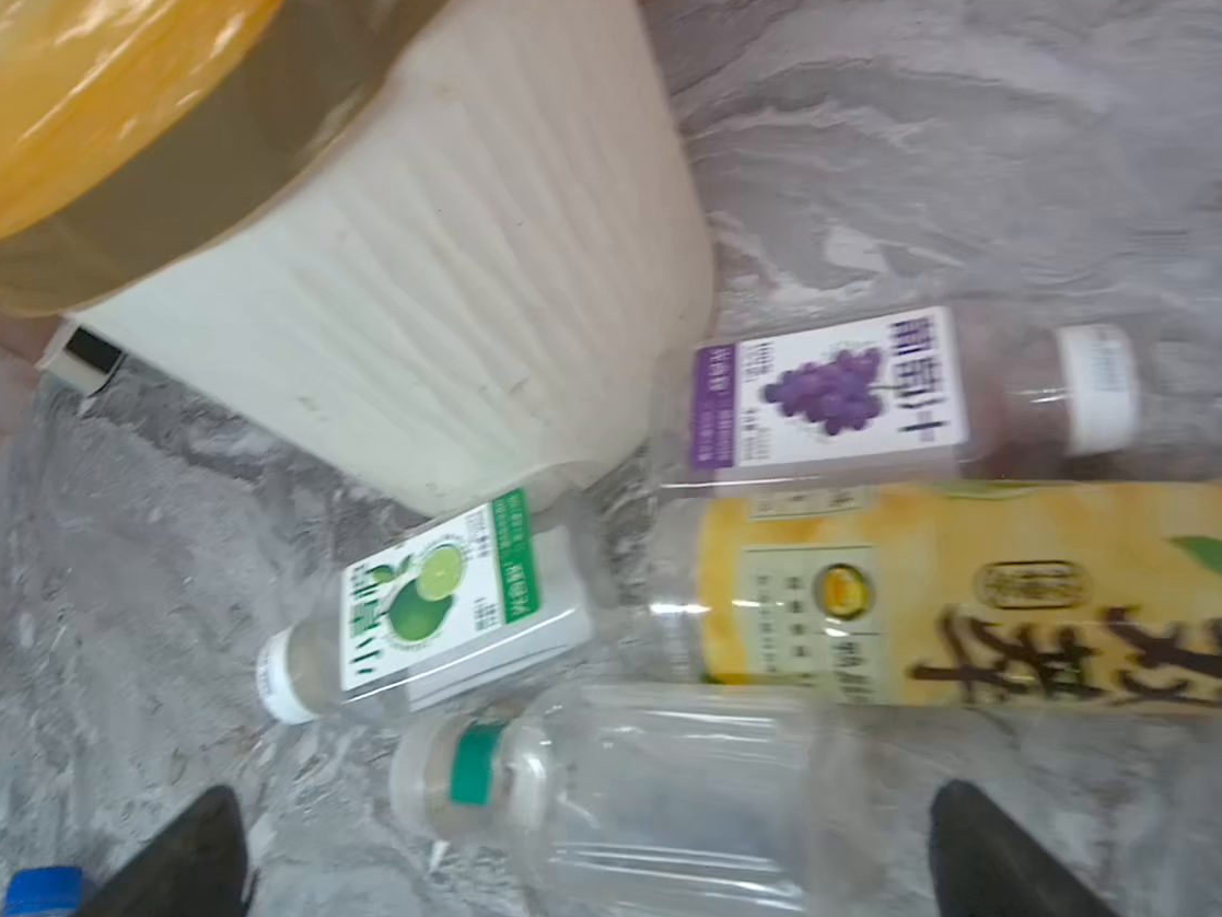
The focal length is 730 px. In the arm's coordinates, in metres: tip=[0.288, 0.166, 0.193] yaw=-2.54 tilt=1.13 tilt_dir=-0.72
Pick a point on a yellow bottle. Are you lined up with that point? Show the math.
Yellow bottle: at (1007, 603)
Where the gripper would land if it went straight down: (791, 880)
Offset right in the picture ≈ 0.065 m
Offset up in the picture ≈ 0.056 m
Picture right, in the arm's axes = (cos(yaw), sin(yaw)) = (cos(-2.54), sin(-2.54)) = (-0.824, -0.566)
Picture up, in the arm's axes = (-sin(yaw), cos(yaw)) = (0.566, -0.824)
Move = offset right · picture right + offset up · picture up = 0.065 · (-0.824, -0.566) + 0.056 · (0.566, -0.824) = (-0.022, -0.083) m
New position = tip + move = (0.288, 0.166) + (-0.022, -0.083) = (0.266, 0.083) m
Length of the move = √((-0.022)² + (-0.083)²) = 0.086 m
Lined up (within 0.02 m)? 0.086 ≥ 0.02, so no
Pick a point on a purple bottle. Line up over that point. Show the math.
Purple bottle: at (834, 387)
Where the gripper would land if it went straight down: (791, 880)
Offset right in the picture ≈ 0.034 m
Offset up in the picture ≈ 0.142 m
Picture right, in the arm's axes = (cos(yaw), sin(yaw)) = (cos(-2.54), sin(-2.54)) = (-0.824, -0.566)
Picture up, in the arm's axes = (-sin(yaw), cos(yaw)) = (0.566, -0.824)
Move = offset right · picture right + offset up · picture up = 0.034 · (-0.824, -0.566) + 0.142 · (0.566, -0.824) = (0.052, -0.136) m
New position = tip + move = (0.288, 0.166) + (0.052, -0.136) = (0.340, 0.030) m
Length of the move = √(0.052² + (-0.136)²) = 0.146 m
Lined up before the move (within 0.02 m)? 0.146 ≥ 0.02, so no
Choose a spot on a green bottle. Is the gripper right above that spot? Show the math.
Green bottle: at (439, 603)
Where the gripper would land if it went straight down: (791, 880)
Offset right in the picture ≈ -0.131 m
Offset up in the picture ≈ 0.095 m
Picture right, in the arm's axes = (cos(yaw), sin(yaw)) = (cos(-2.54), sin(-2.54)) = (-0.824, -0.566)
Picture up, in the arm's axes = (-sin(yaw), cos(yaw)) = (0.566, -0.824)
Move = offset right · picture right + offset up · picture up = -0.131 · (-0.824, -0.566) + 0.095 · (0.566, -0.824) = (0.162, -0.004) m
New position = tip + move = (0.288, 0.166) + (0.162, -0.004) = (0.450, 0.162) m
Length of the move = √(0.162² + (-0.004)²) = 0.162 m
Lined up (within 0.02 m)? 0.162 ≥ 0.02, so no
